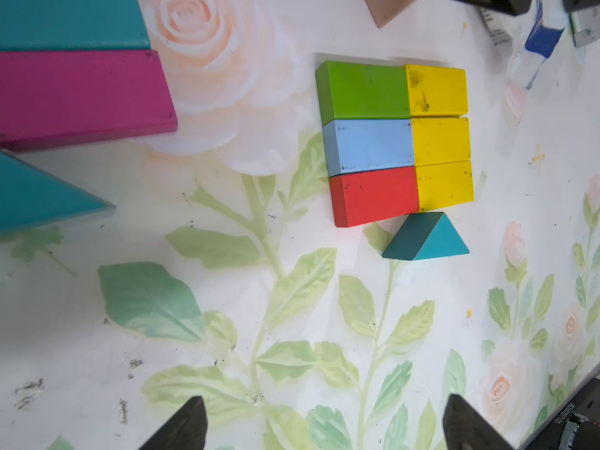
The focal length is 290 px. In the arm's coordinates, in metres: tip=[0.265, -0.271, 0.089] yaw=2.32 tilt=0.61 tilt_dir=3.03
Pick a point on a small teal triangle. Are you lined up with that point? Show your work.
Small teal triangle: at (433, 240)
Spot straight below the gripper: (261, 332)
Offset right in the picture ≈ 0.107 m
Offset up in the picture ≈ 0.048 m
Picture right, in the arm's axes = (cos(yaw), sin(yaw)) = (cos(2.32), sin(2.32)) = (-0.681, 0.732)
Picture up, in the arm's axes = (-sin(yaw), cos(yaw)) = (-0.732, -0.681)
Move = offset right · picture right + offset up · picture up = 0.107 · (-0.681, 0.732) + 0.048 · (-0.732, -0.681) = (-0.108, 0.046) m
Target = tip + move = (0.265, -0.271) + (-0.108, 0.046) = (0.157, -0.225) m
Distance to move = √((-0.108)² + 0.046²) = 0.117 m
Lined up (within 0.02 m)? 0.117 ≥ 0.02, so no
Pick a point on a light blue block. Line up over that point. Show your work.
Light blue block: at (369, 146)
Spot straight below the gripper: (261, 332)
Offset right in the picture ≈ 0.066 m
Offset up in the picture ≈ 0.104 m
Picture right, in the arm's axes = (cos(yaw), sin(yaw)) = (cos(2.32), sin(2.32)) = (-0.681, 0.732)
Picture up, in the arm's axes = (-sin(yaw), cos(yaw)) = (-0.732, -0.681)
Move = offset right · picture right + offset up · picture up = 0.066 · (-0.681, 0.732) + 0.104 · (-0.732, -0.681) = (-0.121, -0.023) m
Target = tip + move = (0.265, -0.271) + (-0.121, -0.023) = (0.144, -0.294) m
Distance to move = √((-0.121)² + (-0.023)²) = 0.123 m
Lined up to begin with (within 0.02 m)? 0.123 ≥ 0.02, so no
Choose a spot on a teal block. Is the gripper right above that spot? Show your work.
Teal block: at (41, 22)
Spot straight below the gripper: (261, 332)
Offset right in the picture ≈ -0.084 m
Offset up in the picture ≈ 0.127 m
Picture right, in the arm's axes = (cos(yaw), sin(yaw)) = (cos(2.32), sin(2.32)) = (-0.681, 0.732)
Picture up, in the arm's axes = (-sin(yaw), cos(yaw)) = (-0.732, -0.681)
Move = offset right · picture right + offset up · picture up = -0.084 · (-0.681, 0.732) + 0.127 · (-0.732, -0.681) = (-0.036, -0.148) m
Target = tip + move = (0.265, -0.271) + (-0.036, -0.148) = (0.229, -0.419) m
Distance to move = √((-0.036)² + (-0.148)²) = 0.152 m
Lined up (within 0.02 m)? 0.152 ≥ 0.02, so no
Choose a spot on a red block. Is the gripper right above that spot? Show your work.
Red block: at (373, 195)
Spot straight below the gripper: (261, 332)
Offset right in the picture ≈ 0.069 m
Offset up in the picture ≈ 0.075 m
Picture right, in the arm's axes = (cos(yaw), sin(yaw)) = (cos(2.32), sin(2.32)) = (-0.681, 0.732)
Picture up, in the arm's axes = (-sin(yaw), cos(yaw)) = (-0.732, -0.681)
Move = offset right · picture right + offset up · picture up = 0.069 · (-0.681, 0.732) + 0.075 · (-0.732, -0.681) = (-0.102, -0.001) m
Target = tip + move = (0.265, -0.271) + (-0.102, -0.001) = (0.163, -0.272) m
Distance to move = √((-0.102)² + (-0.001)²) = 0.102 m
Lined up (within 0.02 m)? 0.102 ≥ 0.02, so no
